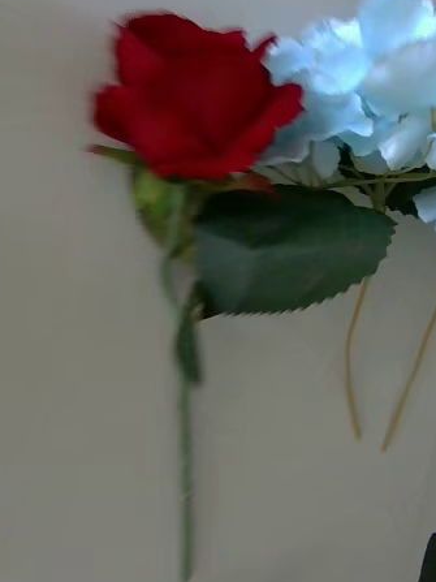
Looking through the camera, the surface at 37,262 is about 24 centimetres away.
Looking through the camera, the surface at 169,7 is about 24 centimetres away.
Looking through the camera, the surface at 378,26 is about 21 centimetres away.
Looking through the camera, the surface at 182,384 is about 30 centimetres away.
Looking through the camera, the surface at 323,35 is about 22 centimetres away.
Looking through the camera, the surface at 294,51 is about 22 centimetres away.
